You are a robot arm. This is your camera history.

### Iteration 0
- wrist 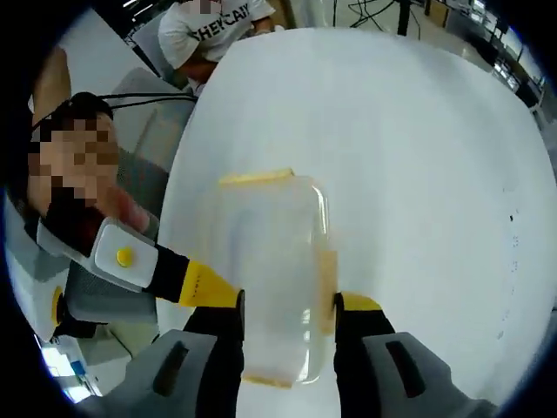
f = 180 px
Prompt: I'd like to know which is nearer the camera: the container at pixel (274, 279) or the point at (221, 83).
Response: The container at pixel (274, 279)


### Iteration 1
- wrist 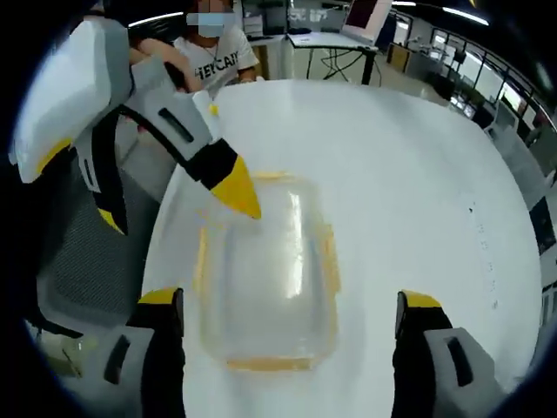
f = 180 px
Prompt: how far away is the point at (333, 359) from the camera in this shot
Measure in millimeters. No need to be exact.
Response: ~152 mm

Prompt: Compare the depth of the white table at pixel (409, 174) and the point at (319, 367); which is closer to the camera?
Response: The point at (319, 367)

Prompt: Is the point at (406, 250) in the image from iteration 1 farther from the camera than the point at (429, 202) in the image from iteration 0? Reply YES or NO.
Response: YES


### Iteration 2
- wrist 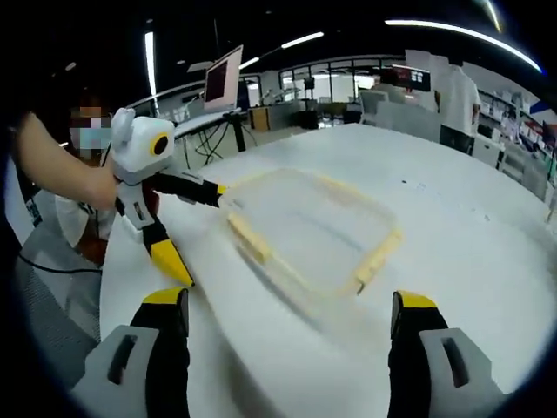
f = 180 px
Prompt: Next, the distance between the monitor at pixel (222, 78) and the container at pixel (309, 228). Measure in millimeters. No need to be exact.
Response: ~665 mm

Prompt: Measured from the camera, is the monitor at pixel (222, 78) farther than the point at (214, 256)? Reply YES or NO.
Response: YES

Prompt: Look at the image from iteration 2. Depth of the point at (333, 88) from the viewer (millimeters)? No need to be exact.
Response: ~4245 mm

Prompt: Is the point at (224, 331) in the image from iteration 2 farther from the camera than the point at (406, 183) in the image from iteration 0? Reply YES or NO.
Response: NO

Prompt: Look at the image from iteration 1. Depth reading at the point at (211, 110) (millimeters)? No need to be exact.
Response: ~82 mm

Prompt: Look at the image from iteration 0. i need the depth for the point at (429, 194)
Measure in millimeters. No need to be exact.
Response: ~173 mm

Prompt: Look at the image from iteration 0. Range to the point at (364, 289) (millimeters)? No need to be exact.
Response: ~170 mm

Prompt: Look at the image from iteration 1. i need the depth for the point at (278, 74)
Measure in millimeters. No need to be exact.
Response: ~2139 mm

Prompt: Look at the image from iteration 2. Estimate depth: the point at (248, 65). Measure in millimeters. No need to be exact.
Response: ~4455 mm

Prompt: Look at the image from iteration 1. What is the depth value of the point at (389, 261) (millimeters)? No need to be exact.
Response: ~204 mm

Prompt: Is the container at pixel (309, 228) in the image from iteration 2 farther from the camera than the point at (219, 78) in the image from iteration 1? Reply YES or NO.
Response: NO

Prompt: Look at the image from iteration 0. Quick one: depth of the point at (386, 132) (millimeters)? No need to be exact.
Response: ~200 mm

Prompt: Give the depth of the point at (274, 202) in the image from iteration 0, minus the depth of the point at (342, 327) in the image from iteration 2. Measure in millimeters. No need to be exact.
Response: 77 mm

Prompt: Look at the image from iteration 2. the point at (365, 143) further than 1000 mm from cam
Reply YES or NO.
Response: NO

